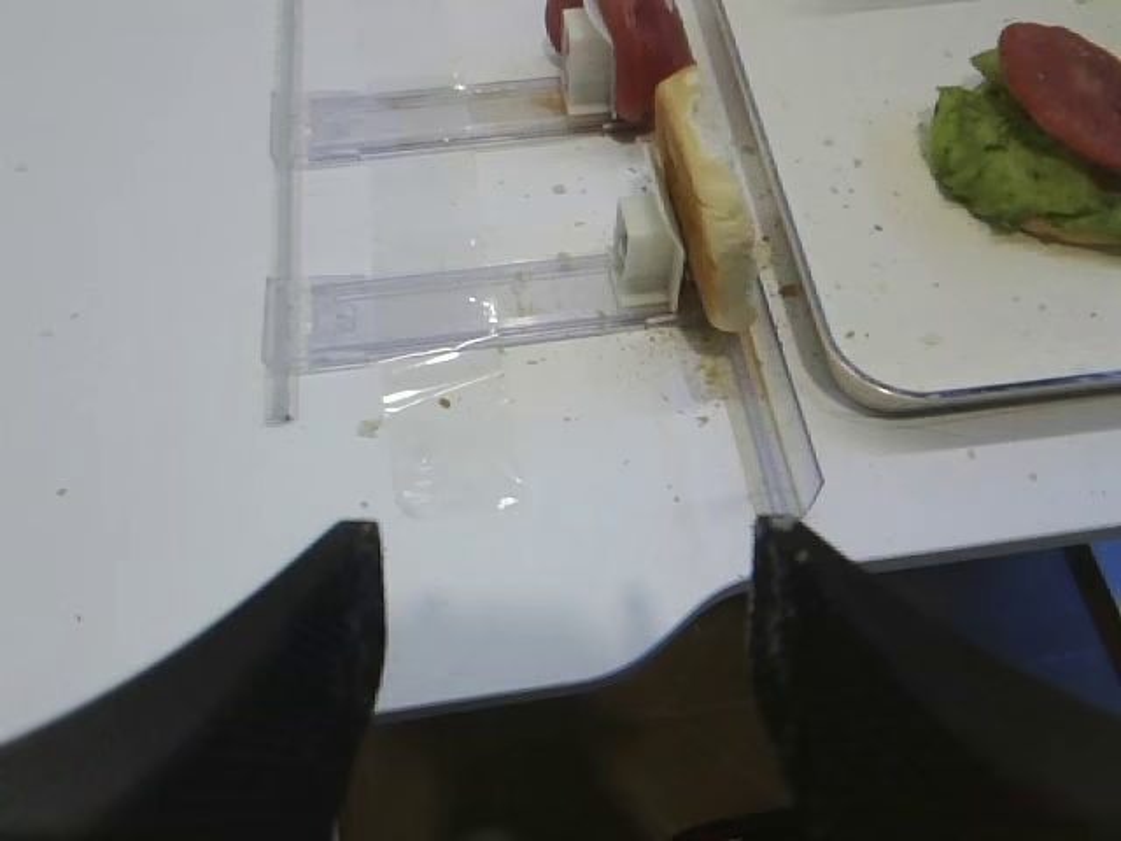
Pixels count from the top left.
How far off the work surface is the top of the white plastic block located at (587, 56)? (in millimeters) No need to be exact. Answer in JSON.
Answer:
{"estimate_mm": 47}
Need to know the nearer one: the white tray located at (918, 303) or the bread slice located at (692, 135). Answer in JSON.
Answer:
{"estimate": "bread slice"}
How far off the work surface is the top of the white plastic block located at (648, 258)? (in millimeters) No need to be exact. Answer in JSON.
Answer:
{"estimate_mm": 47}
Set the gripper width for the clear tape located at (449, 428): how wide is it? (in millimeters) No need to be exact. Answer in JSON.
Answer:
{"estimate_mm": 44}
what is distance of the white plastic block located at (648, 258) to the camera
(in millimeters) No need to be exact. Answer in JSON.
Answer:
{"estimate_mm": 302}
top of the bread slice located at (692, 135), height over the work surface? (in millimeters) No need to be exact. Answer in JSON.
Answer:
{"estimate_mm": 88}
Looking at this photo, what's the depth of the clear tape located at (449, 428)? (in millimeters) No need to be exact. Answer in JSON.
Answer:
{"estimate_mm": 306}
